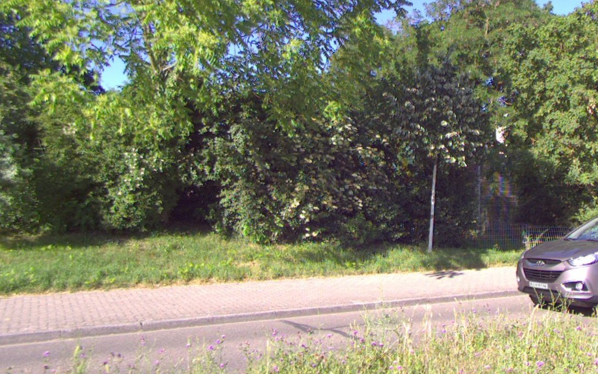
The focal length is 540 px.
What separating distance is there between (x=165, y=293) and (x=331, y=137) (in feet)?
22.2

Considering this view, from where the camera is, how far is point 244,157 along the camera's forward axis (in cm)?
1430

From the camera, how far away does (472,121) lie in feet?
49.0

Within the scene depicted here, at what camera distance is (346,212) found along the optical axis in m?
15.4

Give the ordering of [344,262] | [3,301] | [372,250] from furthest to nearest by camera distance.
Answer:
[372,250], [344,262], [3,301]

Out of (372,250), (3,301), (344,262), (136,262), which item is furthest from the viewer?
(372,250)

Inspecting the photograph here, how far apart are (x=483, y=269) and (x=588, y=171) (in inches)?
297

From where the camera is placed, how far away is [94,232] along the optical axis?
45.1ft

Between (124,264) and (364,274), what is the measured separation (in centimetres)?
512

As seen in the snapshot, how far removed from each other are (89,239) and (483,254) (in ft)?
33.6

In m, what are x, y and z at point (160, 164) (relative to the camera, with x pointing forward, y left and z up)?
(13.80, 3.40, 0.53)

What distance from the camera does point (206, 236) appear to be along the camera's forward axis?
1423cm

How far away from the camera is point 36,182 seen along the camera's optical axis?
13.0 meters

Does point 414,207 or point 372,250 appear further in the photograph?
point 414,207

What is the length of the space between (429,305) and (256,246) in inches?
228

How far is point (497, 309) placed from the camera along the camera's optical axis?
8565 millimetres

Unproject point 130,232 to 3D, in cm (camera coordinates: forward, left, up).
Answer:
(1385, 414, -109)

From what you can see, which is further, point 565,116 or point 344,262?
point 565,116

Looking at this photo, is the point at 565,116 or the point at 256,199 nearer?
the point at 256,199

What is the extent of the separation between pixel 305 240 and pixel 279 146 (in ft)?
8.25

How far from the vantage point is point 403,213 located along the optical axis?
54.3 feet

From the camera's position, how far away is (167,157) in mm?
13761

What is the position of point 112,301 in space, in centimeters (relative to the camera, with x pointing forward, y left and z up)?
(905, 300, -180)
